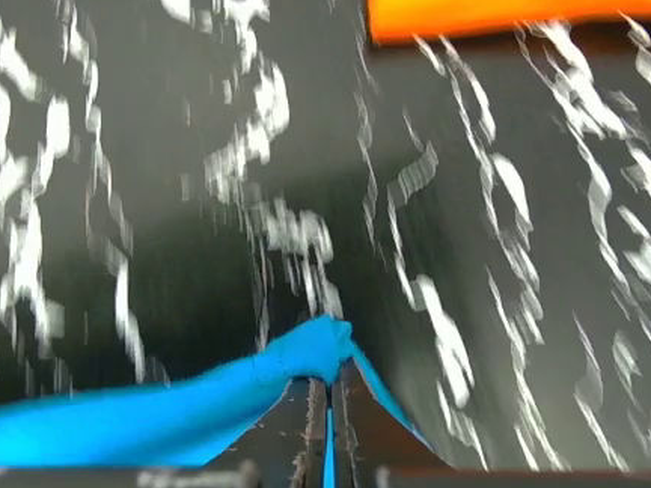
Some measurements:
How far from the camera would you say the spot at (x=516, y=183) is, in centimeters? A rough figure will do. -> 29 cm
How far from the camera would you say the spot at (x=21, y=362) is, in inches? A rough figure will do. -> 11 in
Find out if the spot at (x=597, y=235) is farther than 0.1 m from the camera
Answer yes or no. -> Yes
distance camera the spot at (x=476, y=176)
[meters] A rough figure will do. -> 0.29 m
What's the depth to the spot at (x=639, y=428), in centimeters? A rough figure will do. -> 27 cm
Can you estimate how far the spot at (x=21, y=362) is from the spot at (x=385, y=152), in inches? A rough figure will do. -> 8 in
